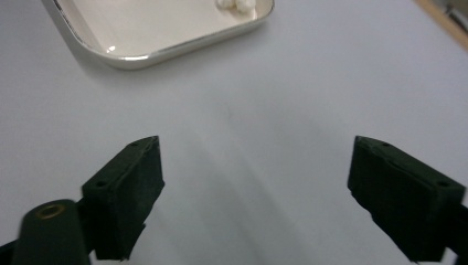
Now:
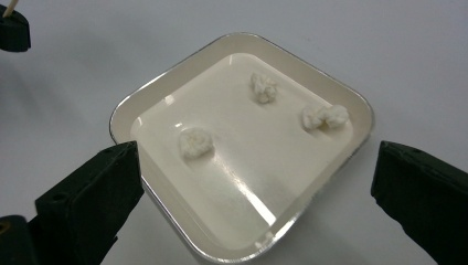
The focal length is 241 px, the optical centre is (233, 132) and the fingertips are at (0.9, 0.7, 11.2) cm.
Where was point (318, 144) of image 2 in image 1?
[221, 19]
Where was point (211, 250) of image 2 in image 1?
[90, 45]
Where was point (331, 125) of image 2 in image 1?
[238, 6]
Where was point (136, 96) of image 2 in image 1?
out of view
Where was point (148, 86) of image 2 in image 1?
out of view
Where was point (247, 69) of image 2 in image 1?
out of view
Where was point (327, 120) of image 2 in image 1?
[236, 1]
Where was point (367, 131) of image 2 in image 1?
[260, 16]
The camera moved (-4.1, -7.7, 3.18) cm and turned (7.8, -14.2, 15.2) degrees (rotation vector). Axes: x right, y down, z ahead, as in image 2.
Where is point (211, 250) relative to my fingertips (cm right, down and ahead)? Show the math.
Match in image 1: (90, 45)
Lens distortion: small
With the camera's turn undone = (90, 45) rotated by (-7.8, 14.2, -15.2) degrees = (153, 115)
Parallax in y = 115 - 250 = -135 px
Pixels from centre = 115 - 132 = -17 px
Depth = (focal length * move down - pixels from centre * move ahead) / parallax = (241 * (-7.7) - (-17) * 3.18) / (-135) = (-1855.7 - (-54.06)) / (-135) = -1801.64 / (-135) = 13.3 cm
Right of the camera = (x - centre x) * depth / focal length = (211 - 233) * 13.3 / 241 = -1.2 cm
Down from the camera = (y - centre y) * depth / focal length = (250 - 132) * 13.3 / 241 = 6.5 cm
From the fingertips = (right, down, depth) - fingertips = (-1.2, 6.5, 13.3) - (0.9, 0.7, 11.2) = (-2.1, 5.8, 2.1) cm
Would the fingertips close on that exact spot? no
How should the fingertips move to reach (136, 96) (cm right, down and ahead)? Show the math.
Match in image 1: out of view, so can't triangulate
Estimated depth ~ 19.1 cm
Right of the camera = (x - centre x) * depth / focal length = (136 - 233) * 19.1 / 241 = -7.7 cm
Down from the camera = (y - centre y) * depth / focal length = (96 - 132) * 19.1 / 241 = -2.9 cm
From the fingertips = (right, down, depth) - fingertips = (-7.7, -2.9, 19.1) - (0.9, 0.7, 11.2) = (-8.6, -3.6, 7.9) cm
Would the fingertips close on that exact spot? no
